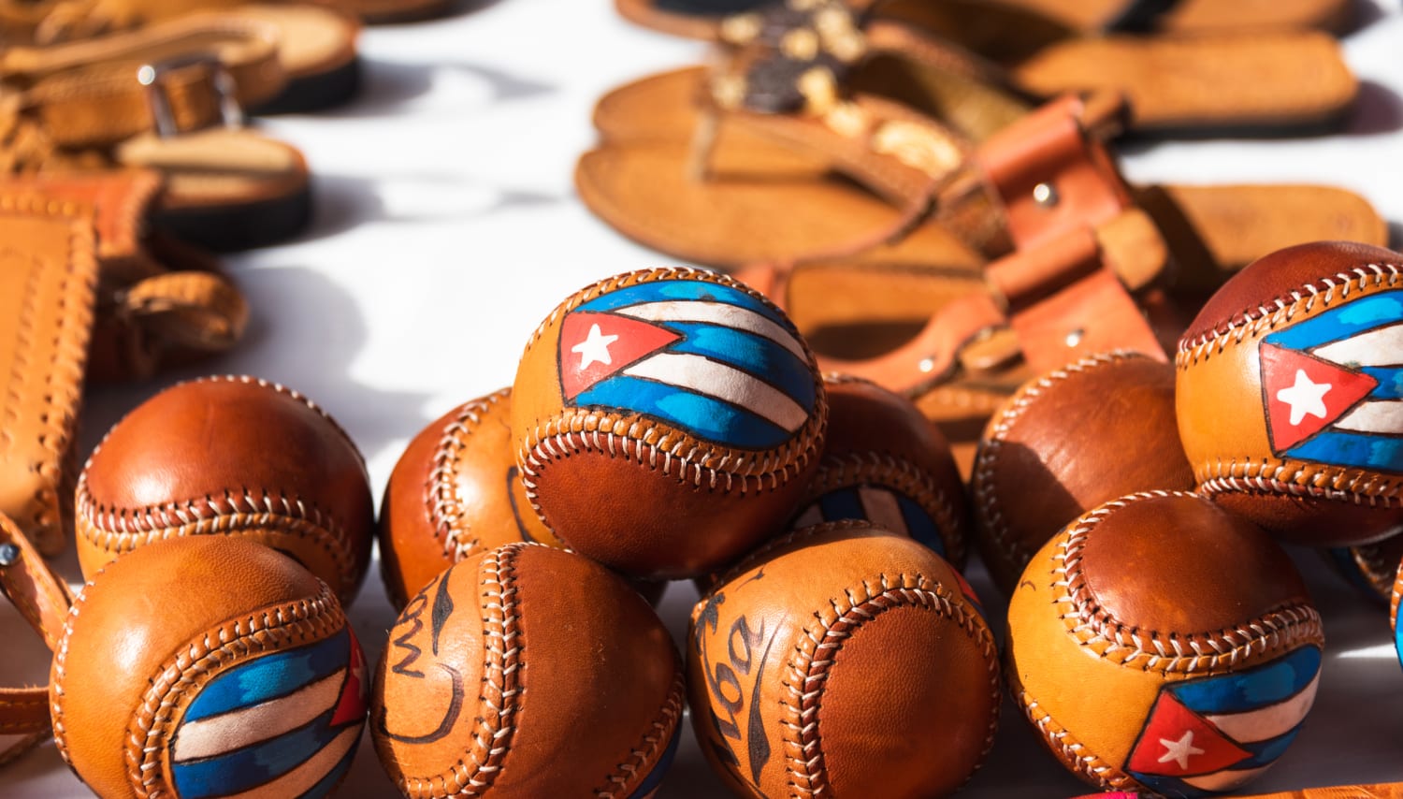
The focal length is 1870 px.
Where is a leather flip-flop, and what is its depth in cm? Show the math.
Pixel: (906, 187)
Edges: (581, 165), (1383, 226)
Size in the image = √((1383 - 581)² + (226 - 165)²) = 804 px
Actual size ≈ 29.5 cm
Distance = focal length · actual size / size in the image = 1870 · 29.5 / 804 = 68.6 cm
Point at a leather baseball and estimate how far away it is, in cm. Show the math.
Pixel: (1164, 646)
Edges: (1015, 590), (1312, 700)
Size in the image = √((1312 - 1015)² + (700 - 590)²) = 317 px
Actual size ≈ 6.7 cm
Distance = focal length · actual size / size in the image = 1870 · 6.7 / 317 = 39.5 cm
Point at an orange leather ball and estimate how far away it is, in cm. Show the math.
Pixel: (665, 420)
Edges: (525, 482), (811, 358)
Size in the image = √((811 - 525)² + (482 - 358)²) = 312 px
Actual size ≈ 6.8 cm
Distance = focal length · actual size / size in the image = 1870 · 6.8 / 312 = 40.8 cm
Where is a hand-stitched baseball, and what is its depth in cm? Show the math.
Pixel: (527, 683)
Edges: (373, 689), (679, 680)
Size in the image = √((679 - 373)² + (689 - 680)²) = 306 px
Actual size ≈ 6.4 cm
Distance = focal length · actual size / size in the image = 1870 · 6.4 / 306 = 39.1 cm
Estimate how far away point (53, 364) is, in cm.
54.9
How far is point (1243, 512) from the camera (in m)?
0.423
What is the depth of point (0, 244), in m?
0.590
